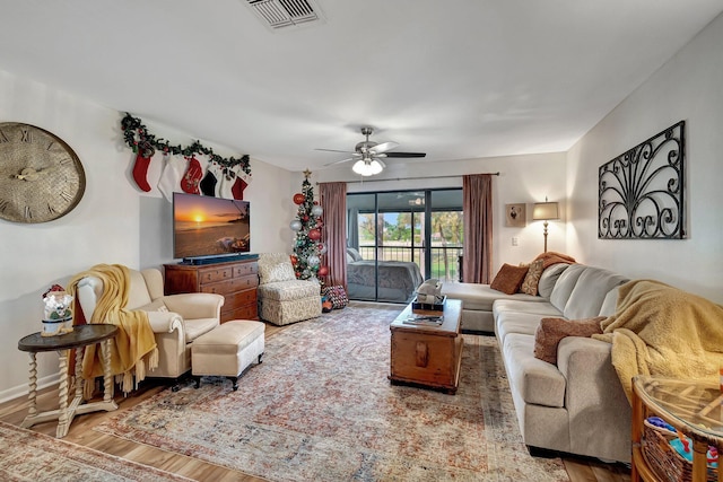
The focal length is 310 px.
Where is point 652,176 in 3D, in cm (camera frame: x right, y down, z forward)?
(232, -51, 251)

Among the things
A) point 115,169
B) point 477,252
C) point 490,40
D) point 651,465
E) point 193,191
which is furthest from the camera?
point 477,252

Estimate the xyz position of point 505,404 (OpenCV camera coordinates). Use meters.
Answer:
(1.11, 1.26, 2.42)

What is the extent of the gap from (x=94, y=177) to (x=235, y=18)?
2.34 m

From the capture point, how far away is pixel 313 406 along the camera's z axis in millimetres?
2393

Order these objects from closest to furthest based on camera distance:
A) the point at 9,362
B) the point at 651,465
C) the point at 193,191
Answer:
the point at 651,465
the point at 9,362
the point at 193,191

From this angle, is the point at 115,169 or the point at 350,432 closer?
the point at 350,432

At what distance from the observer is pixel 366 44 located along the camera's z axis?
82.0 inches

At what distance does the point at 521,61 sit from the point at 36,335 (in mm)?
3932

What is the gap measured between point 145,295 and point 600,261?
487 centimetres

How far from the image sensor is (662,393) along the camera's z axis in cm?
139

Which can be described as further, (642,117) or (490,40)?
(642,117)

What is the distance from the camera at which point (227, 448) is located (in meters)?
1.93

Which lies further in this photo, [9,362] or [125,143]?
[125,143]

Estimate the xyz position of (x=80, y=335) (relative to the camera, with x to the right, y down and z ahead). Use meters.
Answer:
(-1.95, 0.66, 2.19)

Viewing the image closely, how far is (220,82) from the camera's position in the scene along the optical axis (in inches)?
104

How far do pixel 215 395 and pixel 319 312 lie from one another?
95.8 inches

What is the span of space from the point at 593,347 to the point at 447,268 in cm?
394

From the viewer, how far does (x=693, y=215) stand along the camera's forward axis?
6.82 ft

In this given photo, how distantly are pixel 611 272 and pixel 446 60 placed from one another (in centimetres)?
232

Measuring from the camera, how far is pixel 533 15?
180cm

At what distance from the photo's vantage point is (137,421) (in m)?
2.21

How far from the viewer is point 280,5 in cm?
171
